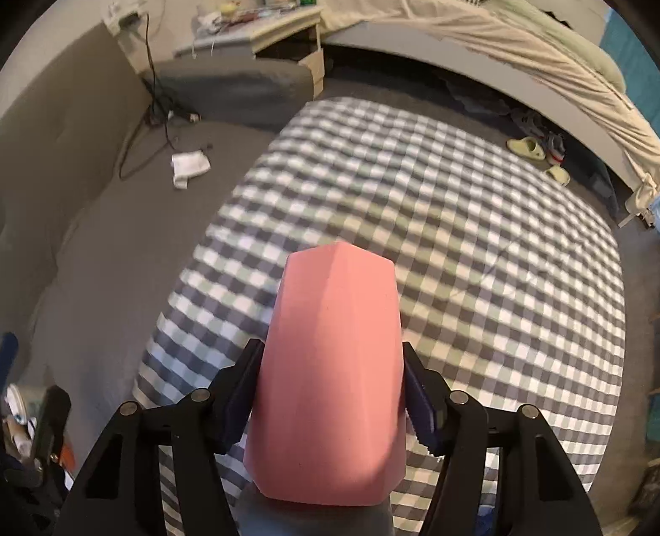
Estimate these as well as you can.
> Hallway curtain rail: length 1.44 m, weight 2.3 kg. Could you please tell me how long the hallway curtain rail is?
1.44 m
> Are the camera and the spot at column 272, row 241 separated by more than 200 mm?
no
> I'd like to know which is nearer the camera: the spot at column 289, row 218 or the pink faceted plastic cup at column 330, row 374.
the pink faceted plastic cup at column 330, row 374
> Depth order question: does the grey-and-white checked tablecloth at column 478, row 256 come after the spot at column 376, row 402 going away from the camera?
yes
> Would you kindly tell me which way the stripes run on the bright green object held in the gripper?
It's actually plain pink, with no stripes.
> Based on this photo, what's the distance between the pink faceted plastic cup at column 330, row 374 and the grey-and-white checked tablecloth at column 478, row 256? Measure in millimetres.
127 mm
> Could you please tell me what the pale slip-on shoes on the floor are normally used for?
They are normally worn on the feet for walking around.
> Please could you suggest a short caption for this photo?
Gripper holding an object over checked cloth
